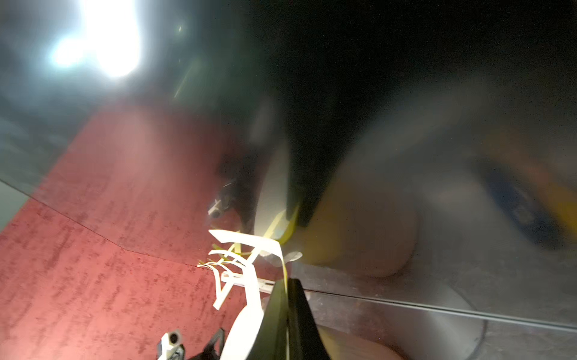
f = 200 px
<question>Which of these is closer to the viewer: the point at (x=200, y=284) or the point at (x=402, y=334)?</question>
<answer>point at (x=402, y=334)</answer>
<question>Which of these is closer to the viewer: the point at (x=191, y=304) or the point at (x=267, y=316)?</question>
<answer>point at (x=267, y=316)</answer>
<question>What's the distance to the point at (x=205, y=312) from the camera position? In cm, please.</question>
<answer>75.5</answer>
